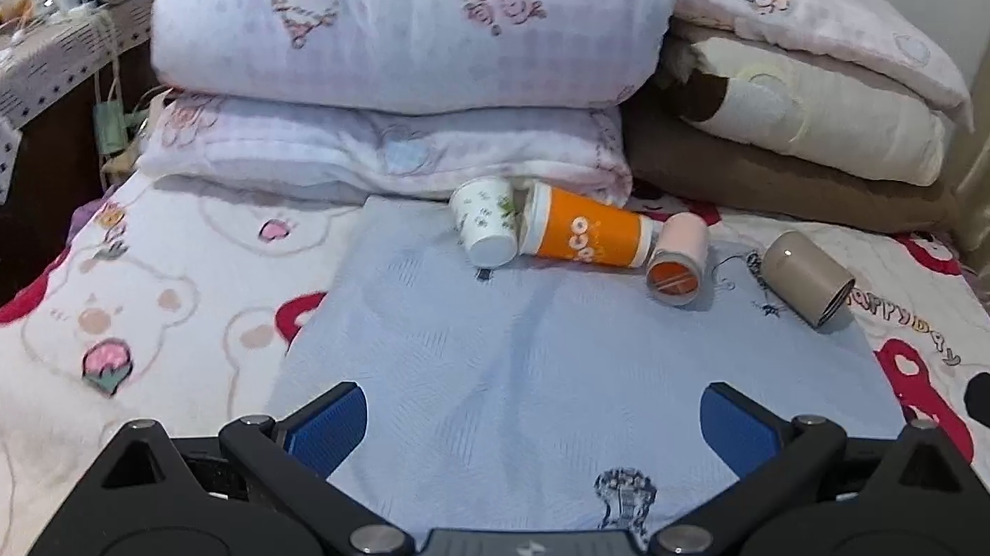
Which side border of the image, left or right, has more space between it and the beige cup at pixel (804, 276)?
Answer:
Left
Suppose a calibration error shifted a marker from the beige cup at pixel (804, 276) to the white floral cup at pixel (482, 226). In which direction is the shift, right or left?
Answer:
Left
After a horizontal flip of the picture, which one should I tell a viewer is the leftmost, the pink cup at pixel (678, 254) or the white floral cup at pixel (482, 226)?
Answer:
The pink cup
